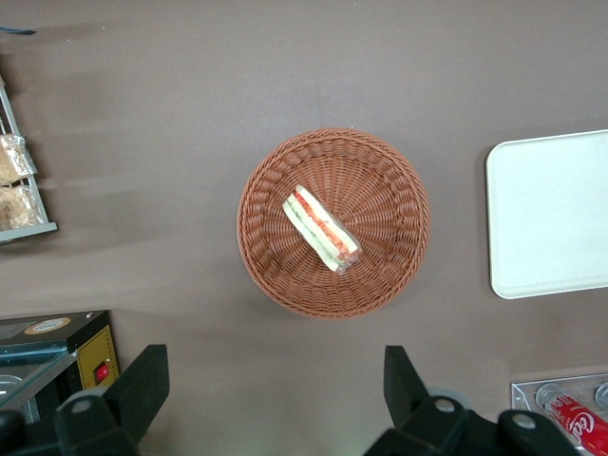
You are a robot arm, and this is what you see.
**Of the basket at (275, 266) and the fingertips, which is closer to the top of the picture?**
The basket at (275, 266)

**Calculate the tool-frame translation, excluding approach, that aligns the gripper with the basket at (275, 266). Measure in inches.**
Left 1.4 inches / down 2.9 inches

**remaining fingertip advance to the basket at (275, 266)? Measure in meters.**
~0.431 meters

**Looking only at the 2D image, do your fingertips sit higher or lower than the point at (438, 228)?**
Lower

